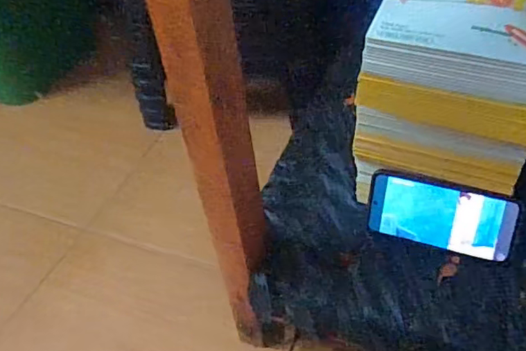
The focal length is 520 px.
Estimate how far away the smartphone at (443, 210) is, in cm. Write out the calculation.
Edge pixels: (369, 199), (515, 232)
True size across the view ≈ 16.8 cm
Size in the image = sqrt((515 - 369)^2 + (232 - 199)^2) = 150 px
Depth = focal length * true size / size in the image = 520 * 16.8 / 150 = 58.2 cm
